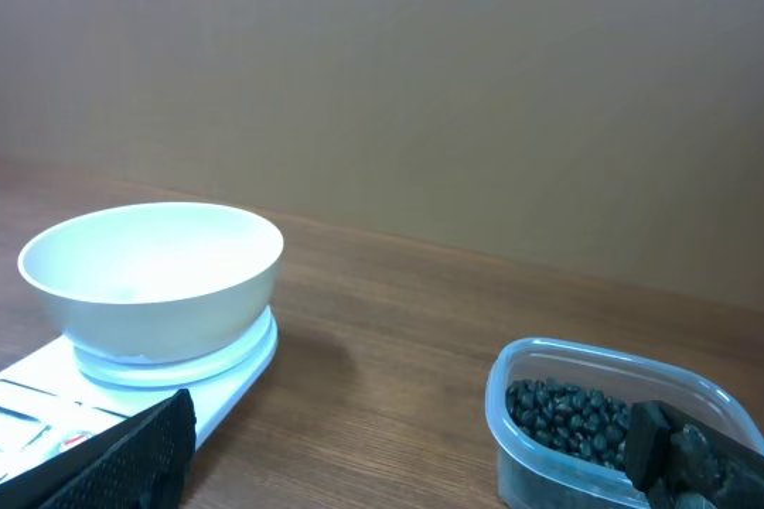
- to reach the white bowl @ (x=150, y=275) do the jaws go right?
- No.
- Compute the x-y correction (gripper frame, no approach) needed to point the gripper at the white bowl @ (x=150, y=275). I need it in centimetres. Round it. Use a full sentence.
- In the end effector's frame, pointing the fingers straight at the white bowl @ (x=150, y=275) calls for a shift of 23 centimetres left and 11 centimetres down.
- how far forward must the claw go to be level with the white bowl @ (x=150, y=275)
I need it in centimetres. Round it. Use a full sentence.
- The approach-axis offset between the TCP and the white bowl @ (x=150, y=275) is 27 centimetres.
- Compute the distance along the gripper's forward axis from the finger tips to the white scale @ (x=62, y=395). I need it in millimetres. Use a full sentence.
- The remaining forward travel before the fingers are even with the white scale @ (x=62, y=395) is 158 millimetres.
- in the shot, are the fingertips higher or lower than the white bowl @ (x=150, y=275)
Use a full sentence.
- The fingertips are lower in the shot.
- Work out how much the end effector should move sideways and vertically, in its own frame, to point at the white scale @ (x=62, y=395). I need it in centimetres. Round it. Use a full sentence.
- The sideways and vertical offset from the gripper's axis to the white scale @ (x=62, y=395) is 23 centimetres left and 14 centimetres down.
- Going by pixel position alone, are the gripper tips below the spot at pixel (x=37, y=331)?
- Yes.
